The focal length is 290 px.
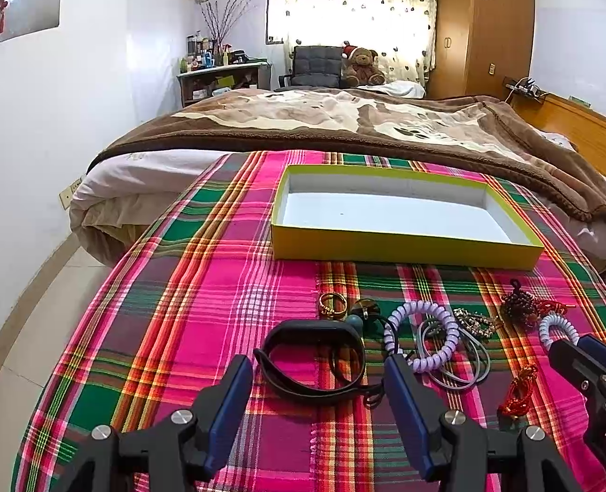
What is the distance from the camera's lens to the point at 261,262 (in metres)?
0.249

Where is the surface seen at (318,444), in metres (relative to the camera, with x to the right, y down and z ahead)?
(0.007, 0.104, 0.127)

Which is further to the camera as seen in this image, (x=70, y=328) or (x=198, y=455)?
(x=70, y=328)

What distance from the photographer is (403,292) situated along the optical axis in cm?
22.0

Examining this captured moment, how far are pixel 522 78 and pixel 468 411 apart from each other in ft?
7.781

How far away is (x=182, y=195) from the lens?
35.5 centimetres

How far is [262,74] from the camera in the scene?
2.097 m

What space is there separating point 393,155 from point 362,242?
42.6cm

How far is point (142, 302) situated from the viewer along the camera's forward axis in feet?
0.681

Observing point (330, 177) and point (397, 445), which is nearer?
point (397, 445)

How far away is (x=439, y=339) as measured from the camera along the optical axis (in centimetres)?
18.1

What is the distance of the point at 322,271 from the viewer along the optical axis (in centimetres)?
23.9

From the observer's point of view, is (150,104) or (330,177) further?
(150,104)

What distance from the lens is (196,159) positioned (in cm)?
58.8

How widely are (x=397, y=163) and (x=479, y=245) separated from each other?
264mm

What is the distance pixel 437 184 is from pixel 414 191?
3.5 cm

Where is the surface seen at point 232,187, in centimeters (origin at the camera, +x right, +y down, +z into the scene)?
(-9.4, -7.9, 37.4)

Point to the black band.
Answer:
(308, 362)
